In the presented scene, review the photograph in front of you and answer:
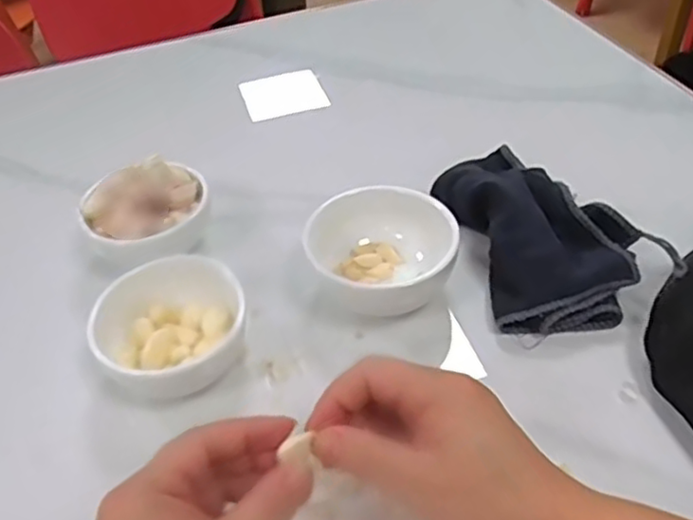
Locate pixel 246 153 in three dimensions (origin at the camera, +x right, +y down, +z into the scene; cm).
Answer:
(-11.2, -12.0, 73.8)

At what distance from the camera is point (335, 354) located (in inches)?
16.42

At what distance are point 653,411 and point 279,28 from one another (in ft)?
1.730

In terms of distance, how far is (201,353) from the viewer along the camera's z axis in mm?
394

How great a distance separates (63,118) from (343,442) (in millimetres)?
564

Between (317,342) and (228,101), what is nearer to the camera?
(317,342)

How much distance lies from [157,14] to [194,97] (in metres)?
0.629

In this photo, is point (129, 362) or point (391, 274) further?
point (391, 274)

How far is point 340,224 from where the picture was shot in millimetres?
469

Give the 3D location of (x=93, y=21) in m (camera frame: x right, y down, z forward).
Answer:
(-0.485, -0.456, 1.242)

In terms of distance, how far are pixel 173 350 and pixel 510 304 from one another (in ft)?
0.692

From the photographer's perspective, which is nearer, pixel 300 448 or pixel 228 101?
pixel 300 448

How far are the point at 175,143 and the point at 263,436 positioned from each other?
51.9cm

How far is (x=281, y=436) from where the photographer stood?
0.289 m

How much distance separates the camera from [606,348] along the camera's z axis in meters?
0.405

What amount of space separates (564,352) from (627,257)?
0.071 m

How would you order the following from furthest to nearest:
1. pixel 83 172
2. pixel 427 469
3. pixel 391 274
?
1. pixel 83 172
2. pixel 391 274
3. pixel 427 469

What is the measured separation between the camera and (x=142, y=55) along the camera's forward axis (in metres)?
0.711

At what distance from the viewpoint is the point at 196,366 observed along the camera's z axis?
386 mm

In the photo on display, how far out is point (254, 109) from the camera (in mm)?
724

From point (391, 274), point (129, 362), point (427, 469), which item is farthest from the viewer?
point (391, 274)

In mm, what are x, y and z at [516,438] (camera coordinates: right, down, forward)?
(71, 75, 280)

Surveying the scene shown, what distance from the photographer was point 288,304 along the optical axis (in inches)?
17.62
